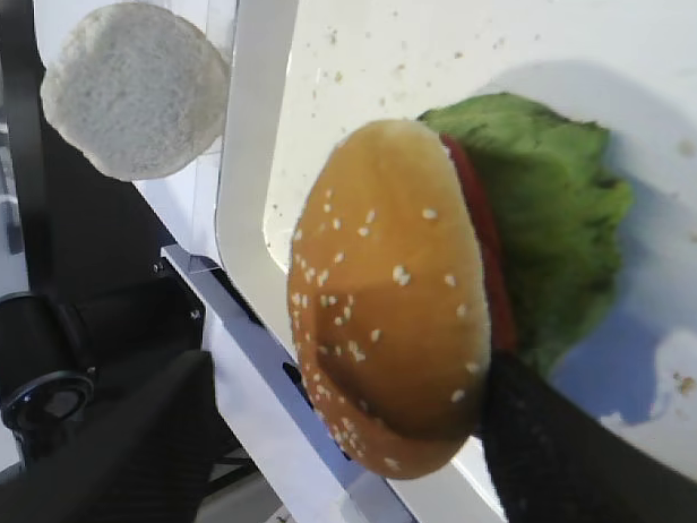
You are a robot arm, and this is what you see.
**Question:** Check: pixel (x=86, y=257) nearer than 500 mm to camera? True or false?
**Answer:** False

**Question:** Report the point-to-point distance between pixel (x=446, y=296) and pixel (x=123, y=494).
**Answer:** Measured point to point, pixel (x=446, y=296) and pixel (x=123, y=494) are 65 mm apart.

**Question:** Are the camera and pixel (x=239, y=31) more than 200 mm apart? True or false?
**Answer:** True

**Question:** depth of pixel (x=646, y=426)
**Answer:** The distance between the camera and pixel (x=646, y=426) comes out to 160 mm.

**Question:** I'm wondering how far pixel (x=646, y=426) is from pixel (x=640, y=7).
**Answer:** distance from pixel (x=640, y=7) to pixel (x=646, y=426) is roughly 113 mm

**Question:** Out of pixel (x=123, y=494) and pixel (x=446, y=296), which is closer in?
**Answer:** Looking at pixel (x=123, y=494) and pixel (x=446, y=296), what sits nearer the lens is pixel (x=123, y=494).

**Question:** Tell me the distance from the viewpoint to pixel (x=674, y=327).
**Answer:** The camera is separated from pixel (x=674, y=327) by 147 mm.

